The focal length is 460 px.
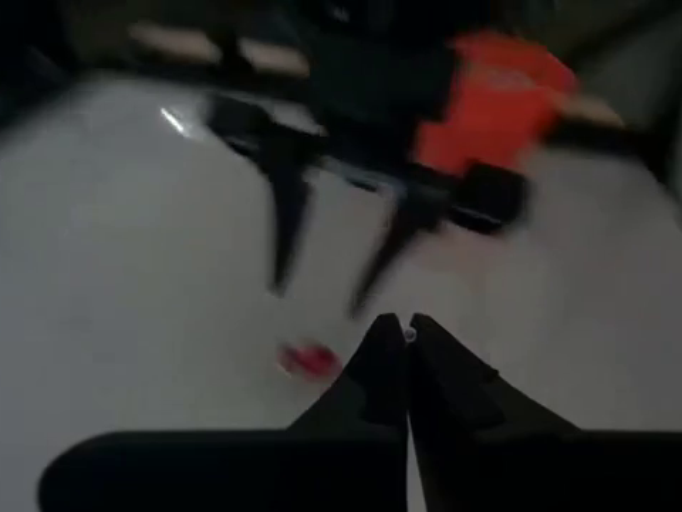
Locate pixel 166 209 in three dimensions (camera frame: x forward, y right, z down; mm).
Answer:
(456, -168, -45)

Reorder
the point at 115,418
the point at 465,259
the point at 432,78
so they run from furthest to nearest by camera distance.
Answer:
1. the point at 465,259
2. the point at 115,418
3. the point at 432,78

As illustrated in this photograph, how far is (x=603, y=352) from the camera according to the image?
34.9cm

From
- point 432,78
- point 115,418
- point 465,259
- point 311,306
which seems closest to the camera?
point 432,78

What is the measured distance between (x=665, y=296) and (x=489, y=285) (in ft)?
0.549

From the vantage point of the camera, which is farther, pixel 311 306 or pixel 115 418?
pixel 311 306

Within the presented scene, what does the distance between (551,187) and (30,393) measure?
53.9 cm

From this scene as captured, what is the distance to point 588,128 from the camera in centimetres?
61.3

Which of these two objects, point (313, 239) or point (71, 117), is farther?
point (71, 117)

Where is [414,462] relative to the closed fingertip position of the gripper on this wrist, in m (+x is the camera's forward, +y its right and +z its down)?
(0.167, 0.028, 0.106)

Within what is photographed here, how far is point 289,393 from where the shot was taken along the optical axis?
31.0 centimetres

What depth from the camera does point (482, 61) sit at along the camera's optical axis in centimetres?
50.6

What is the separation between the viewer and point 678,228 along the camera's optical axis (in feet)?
1.606

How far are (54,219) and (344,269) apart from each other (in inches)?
10.63

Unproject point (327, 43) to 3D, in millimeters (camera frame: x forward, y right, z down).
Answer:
(209, -6, -96)

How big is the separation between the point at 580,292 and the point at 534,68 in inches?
10.11

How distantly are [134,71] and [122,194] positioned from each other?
0.322 m

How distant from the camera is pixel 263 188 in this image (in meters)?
0.495

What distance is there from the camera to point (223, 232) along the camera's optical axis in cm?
43.5

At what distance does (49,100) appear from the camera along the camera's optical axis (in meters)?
0.621

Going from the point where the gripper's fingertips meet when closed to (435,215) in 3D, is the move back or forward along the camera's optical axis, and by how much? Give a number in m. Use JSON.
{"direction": "forward", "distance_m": 0.138}

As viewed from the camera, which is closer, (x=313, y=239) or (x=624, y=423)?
(x=624, y=423)

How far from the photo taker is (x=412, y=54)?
0.669ft

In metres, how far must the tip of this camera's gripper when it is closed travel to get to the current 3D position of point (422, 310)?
0.271

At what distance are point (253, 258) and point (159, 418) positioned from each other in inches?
6.28

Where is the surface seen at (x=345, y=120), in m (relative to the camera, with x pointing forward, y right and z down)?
(0.211, 0.003, -0.062)

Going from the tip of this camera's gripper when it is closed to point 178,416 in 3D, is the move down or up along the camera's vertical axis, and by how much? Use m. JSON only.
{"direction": "down", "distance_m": 0.080}
